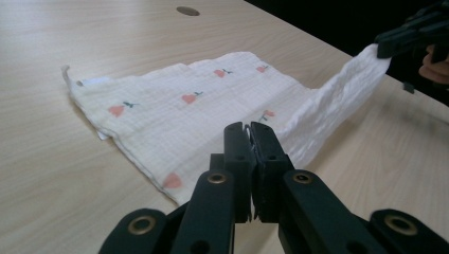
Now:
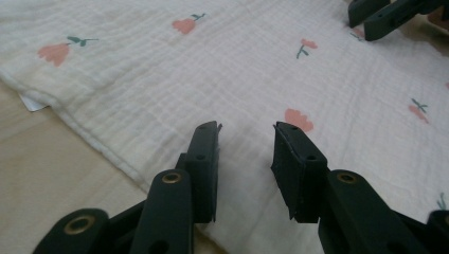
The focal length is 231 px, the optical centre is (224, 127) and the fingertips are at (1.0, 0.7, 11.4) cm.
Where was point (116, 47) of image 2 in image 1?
[148, 109]
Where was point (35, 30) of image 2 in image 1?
[107, 98]
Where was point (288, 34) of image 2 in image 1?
[256, 106]
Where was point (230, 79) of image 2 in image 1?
[211, 132]
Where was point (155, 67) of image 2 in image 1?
[168, 121]
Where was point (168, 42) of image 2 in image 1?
[178, 108]
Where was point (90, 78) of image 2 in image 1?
[133, 124]
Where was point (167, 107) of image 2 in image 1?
[172, 143]
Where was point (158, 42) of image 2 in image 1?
[172, 107]
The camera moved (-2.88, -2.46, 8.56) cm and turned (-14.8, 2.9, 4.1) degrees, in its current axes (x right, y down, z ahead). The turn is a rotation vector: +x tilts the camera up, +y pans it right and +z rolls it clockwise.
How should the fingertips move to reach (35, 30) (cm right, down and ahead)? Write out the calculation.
Match in image 1: (107, 98)
Lens distortion: small
With the camera's turn undone = (107, 98) rotated by (14.8, -2.9, -4.1) degrees = (79, 42)
Parallax in x = 79 - 35 = 44 px
Pixels from centre = 79 - 224 = -145 px
Depth = (focal length * move right - pixels from centre * move ahead) / parallax = (231 * (-2.88) - (-145) * 8.56) / 44 = (-665.28 - (-1241.2)) / 44 = 575.92 / 44 = 13.1 cm
Right of the camera: about -10.9 cm
Down from the camera: about -5.6 cm
Offset = (right, down, depth) - fingertips = (-10.9, -5.6, 13.1) - (1.0, 0.7, 11.4) = (-11.9, -6.3, 1.7) cm
Would closing now pinch that exact spot? no
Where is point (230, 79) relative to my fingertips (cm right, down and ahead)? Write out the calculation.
Match in image 1: (211, 132)
Lens distortion: small
With the camera's turn undone = (211, 132) rotated by (14.8, -2.9, -4.1) degrees = (197, 73)
Parallax in x = 197 - 230 = -33 px
Pixels from centre = 197 - 224 = -27 px
Depth = (focal length * move right - pixels from centre * move ahead) / parallax = (231 * (-2.88) - (-27) * 8.56) / (-33) = (-665.28 - (-231.12)) / (-33) = -434.16 / (-33) = 13.2 cm
Right of the camera = (x - centre x) * depth / focal length = (230 - 224) * 13.2 / 231 = 0.3 cm
Down from the camera = (y - centre y) * depth / focal length = (79 - 127) * 13.2 / 231 = -2.7 cm
Offset = (right, down, depth) - fingertips = (0.3, -2.7, 13.2) - (1.0, 0.7, 11.4) = (-0.7, -3.4, 1.8) cm
Would closing now pinch that exact spot? no
